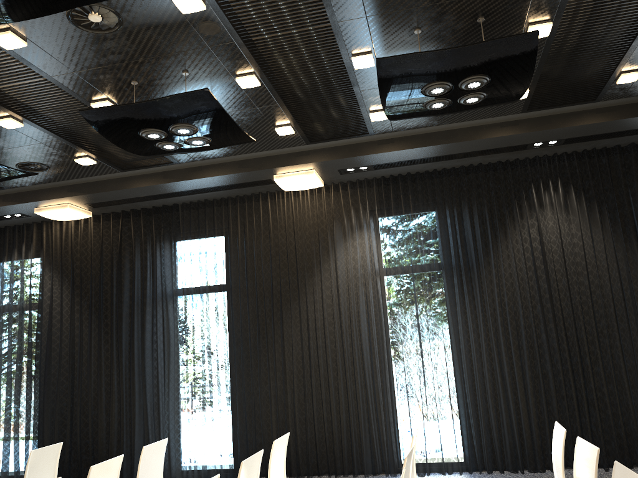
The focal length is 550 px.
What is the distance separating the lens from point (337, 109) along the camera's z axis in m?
5.26

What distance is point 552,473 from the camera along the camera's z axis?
19.2 ft

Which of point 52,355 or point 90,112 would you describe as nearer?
point 90,112

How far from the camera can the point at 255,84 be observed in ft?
14.8

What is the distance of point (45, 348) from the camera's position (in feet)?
24.3

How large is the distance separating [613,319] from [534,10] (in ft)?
11.9

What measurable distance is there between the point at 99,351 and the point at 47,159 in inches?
102

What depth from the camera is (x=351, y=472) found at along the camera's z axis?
6.36m

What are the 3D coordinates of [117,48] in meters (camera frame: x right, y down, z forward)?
(-1.43, -1.36, 3.93)

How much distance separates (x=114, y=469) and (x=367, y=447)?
338 centimetres

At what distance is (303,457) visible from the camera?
252 inches

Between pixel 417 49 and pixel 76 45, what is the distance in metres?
2.48

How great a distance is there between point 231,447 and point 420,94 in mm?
4679

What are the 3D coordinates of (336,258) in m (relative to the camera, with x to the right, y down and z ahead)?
(0.21, 0.24, 6.66)

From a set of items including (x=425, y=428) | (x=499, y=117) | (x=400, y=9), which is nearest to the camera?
(x=400, y=9)

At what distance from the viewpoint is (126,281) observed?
23.9 ft

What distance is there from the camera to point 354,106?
5.23m

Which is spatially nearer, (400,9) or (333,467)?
(400,9)

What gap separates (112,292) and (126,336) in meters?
0.60

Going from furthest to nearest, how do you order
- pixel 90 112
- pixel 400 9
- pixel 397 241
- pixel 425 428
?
pixel 397 241
pixel 425 428
pixel 90 112
pixel 400 9

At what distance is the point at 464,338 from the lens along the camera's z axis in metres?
6.19

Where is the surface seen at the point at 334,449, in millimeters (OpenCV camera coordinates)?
(174, 2392, 6285)
